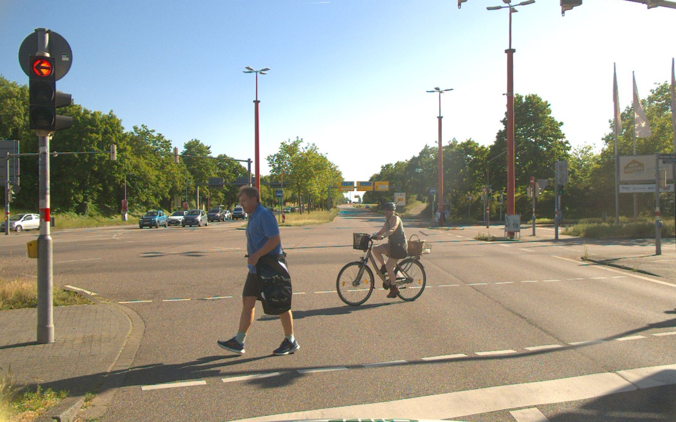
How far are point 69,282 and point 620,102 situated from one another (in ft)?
110

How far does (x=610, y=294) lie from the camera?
35.7 ft

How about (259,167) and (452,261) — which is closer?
(452,261)

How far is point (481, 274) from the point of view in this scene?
13903mm

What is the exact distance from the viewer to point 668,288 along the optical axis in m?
11.9

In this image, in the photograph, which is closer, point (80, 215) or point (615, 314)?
point (615, 314)

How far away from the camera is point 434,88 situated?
5418cm

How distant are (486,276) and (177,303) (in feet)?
24.1

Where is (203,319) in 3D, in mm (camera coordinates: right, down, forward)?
(-2026, 1544, 8237)

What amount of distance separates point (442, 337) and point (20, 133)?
82966mm

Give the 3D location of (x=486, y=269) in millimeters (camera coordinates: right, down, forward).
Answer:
(3791, 1562, 15061)

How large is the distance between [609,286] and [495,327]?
5443 mm

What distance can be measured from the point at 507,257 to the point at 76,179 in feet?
182

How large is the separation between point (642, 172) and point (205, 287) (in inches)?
1240

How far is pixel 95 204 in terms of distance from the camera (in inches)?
2856

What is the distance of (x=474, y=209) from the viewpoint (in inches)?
3067

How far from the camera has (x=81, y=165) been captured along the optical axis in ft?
203

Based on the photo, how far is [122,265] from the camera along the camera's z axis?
1554 centimetres

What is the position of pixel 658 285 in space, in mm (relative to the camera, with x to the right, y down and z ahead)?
(6789, 1605, 12268)

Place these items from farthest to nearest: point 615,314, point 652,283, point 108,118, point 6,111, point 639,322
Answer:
point 6,111 → point 108,118 → point 652,283 → point 615,314 → point 639,322

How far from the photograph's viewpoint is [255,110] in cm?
4780

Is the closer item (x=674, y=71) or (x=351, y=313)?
(x=351, y=313)

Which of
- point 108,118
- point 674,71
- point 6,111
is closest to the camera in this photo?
point 674,71
